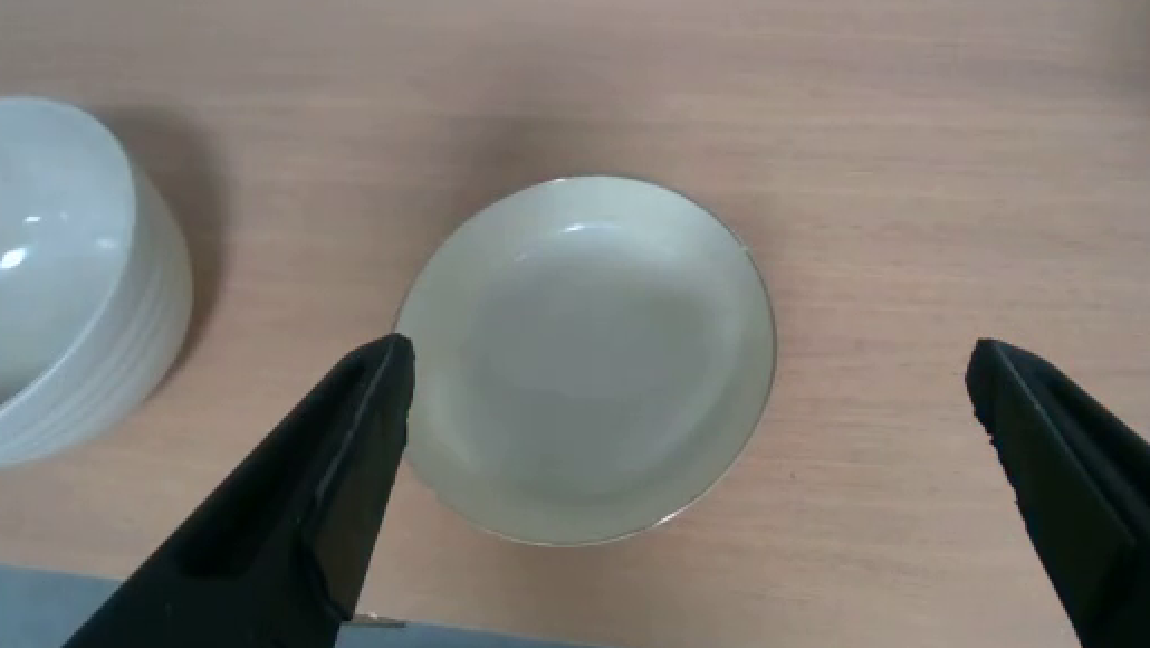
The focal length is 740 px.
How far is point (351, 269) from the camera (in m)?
0.353
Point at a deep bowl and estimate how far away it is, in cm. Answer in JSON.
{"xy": [32, 267], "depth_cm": 34.8}
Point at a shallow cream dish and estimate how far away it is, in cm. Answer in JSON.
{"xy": [590, 358], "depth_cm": 31.2}
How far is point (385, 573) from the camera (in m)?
0.300
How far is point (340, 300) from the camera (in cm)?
34.8
